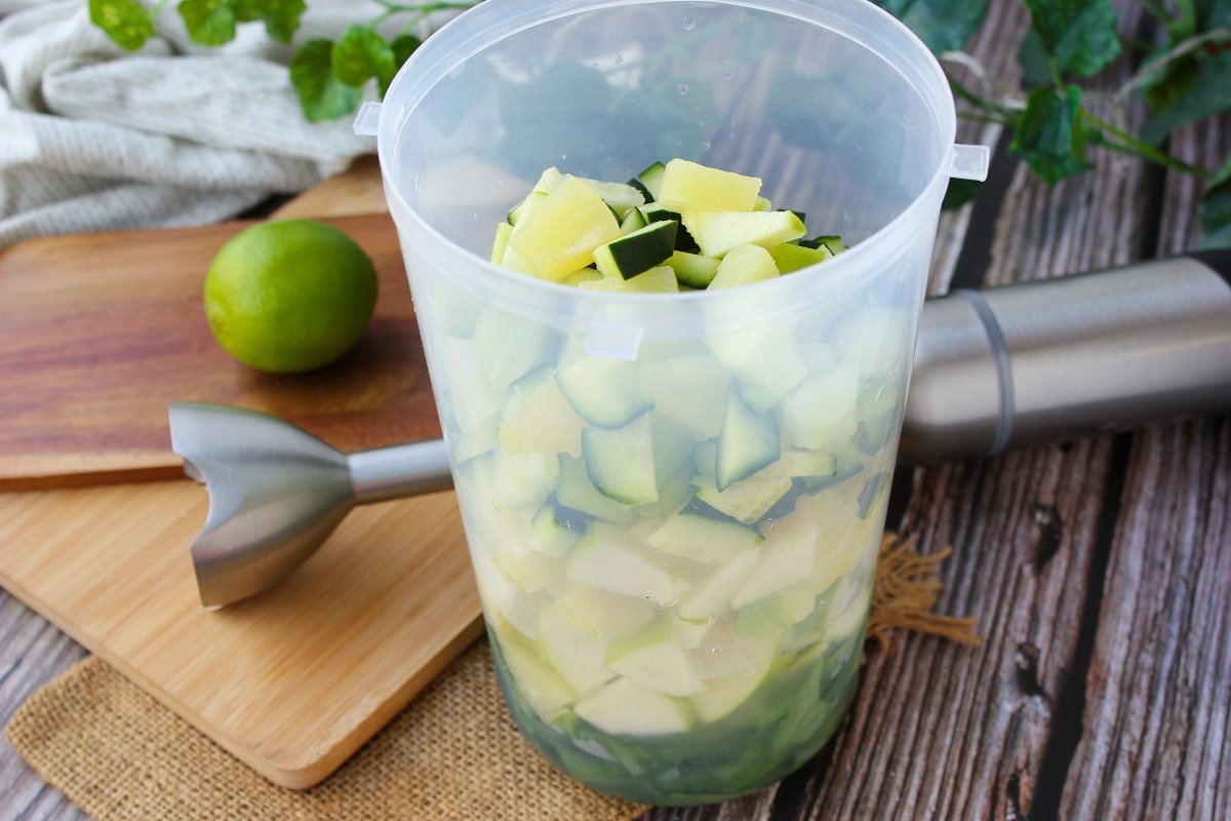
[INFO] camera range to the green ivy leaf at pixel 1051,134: 717 millimetres.
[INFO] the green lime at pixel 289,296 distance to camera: 680 millimetres.
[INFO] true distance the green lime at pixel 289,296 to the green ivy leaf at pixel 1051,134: 284 millimetres.
